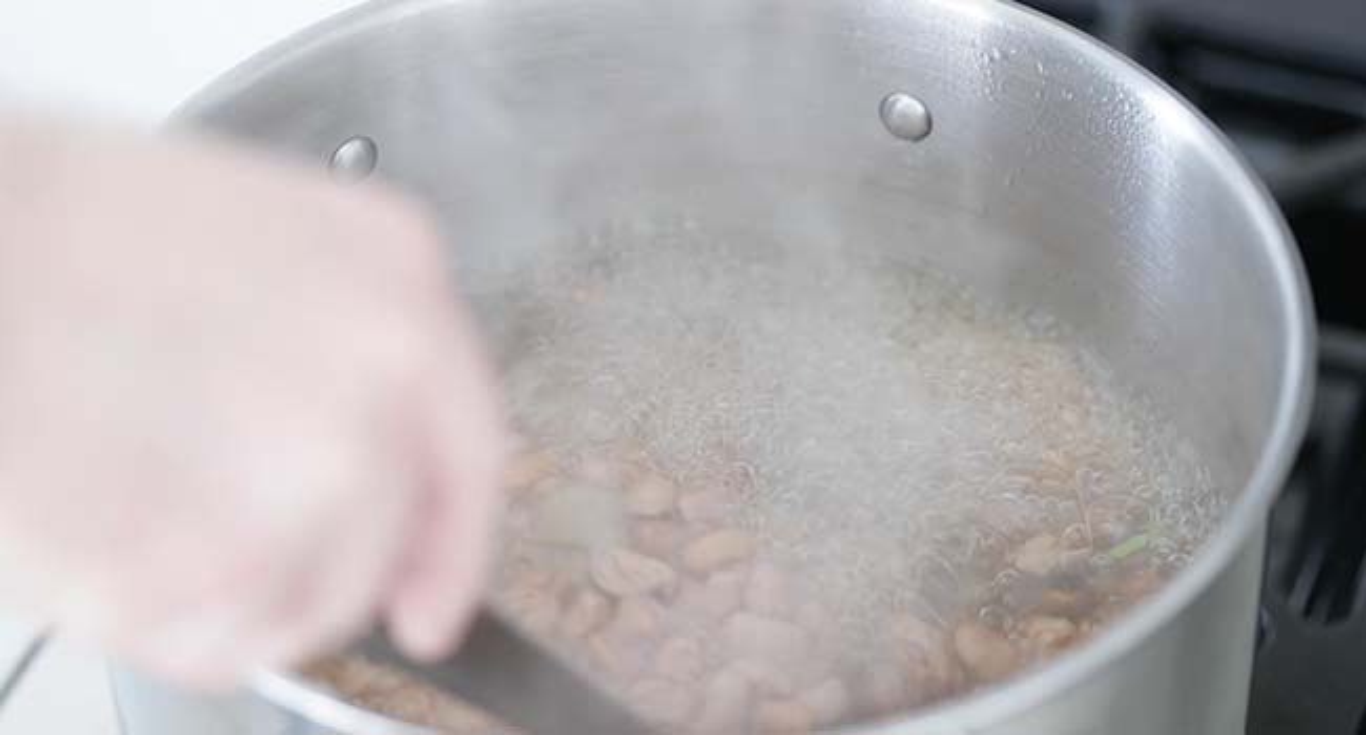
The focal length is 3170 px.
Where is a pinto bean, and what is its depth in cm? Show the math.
Pixel: (631, 572)
Endpoints: (589, 565), (677, 580)
Apparent size = sqrt((677 - 589)^2 + (580 - 565)^2) = 89 px
Physical size: about 1.5 cm
Depth = focal length * physical size / apparent size = 3170 * 1.5 / 89 = 53.4 cm
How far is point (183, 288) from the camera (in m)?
0.335
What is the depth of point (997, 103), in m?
0.544
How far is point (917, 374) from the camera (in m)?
0.585
